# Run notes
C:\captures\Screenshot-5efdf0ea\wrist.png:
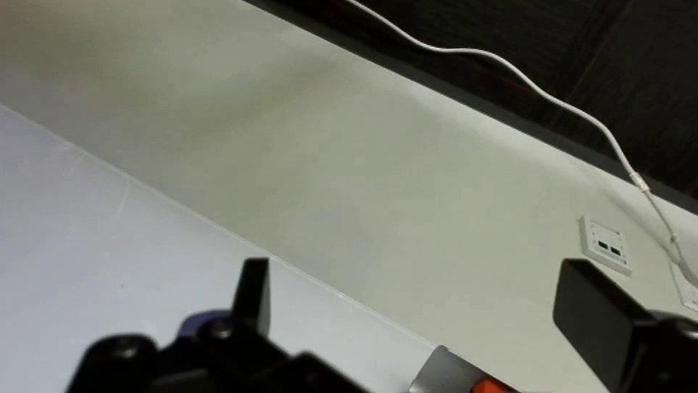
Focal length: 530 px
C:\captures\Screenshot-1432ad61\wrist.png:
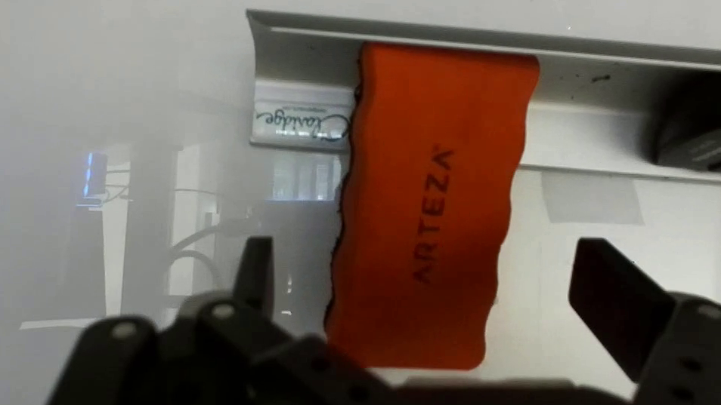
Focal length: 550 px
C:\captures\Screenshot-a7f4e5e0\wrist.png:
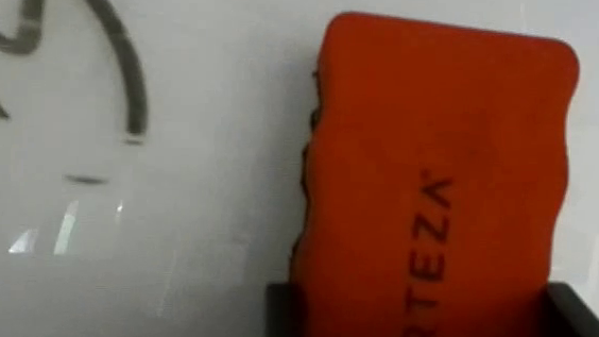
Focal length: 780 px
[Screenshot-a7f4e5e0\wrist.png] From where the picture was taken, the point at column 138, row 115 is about 0.18 m away.
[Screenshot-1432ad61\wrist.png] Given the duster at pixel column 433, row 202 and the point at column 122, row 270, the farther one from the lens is the point at column 122, row 270.
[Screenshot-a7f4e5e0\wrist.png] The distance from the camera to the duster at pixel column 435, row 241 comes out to 0.16 m.
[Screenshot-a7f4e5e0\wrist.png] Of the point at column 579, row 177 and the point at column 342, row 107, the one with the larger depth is the point at column 579, row 177.
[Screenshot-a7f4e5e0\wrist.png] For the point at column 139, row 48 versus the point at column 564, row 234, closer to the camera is the point at column 139, row 48.
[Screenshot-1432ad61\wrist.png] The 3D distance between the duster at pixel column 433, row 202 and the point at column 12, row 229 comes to 0.17 m.
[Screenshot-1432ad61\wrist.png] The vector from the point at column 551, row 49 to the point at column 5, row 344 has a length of 0.24 m.
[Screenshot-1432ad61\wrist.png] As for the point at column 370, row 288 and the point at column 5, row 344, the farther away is the point at column 5, row 344.
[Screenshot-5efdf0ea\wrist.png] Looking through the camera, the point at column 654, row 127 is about 1.07 m away.
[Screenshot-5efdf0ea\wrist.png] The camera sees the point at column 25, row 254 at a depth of 0.41 m.
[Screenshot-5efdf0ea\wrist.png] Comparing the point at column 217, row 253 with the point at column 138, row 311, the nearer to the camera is the point at column 138, row 311.
